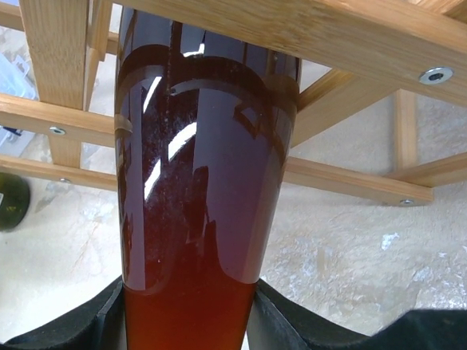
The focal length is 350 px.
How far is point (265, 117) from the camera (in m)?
0.096
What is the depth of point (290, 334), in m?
0.077
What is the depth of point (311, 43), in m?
0.092
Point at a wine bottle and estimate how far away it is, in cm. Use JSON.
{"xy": [209, 89], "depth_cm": 9.0}
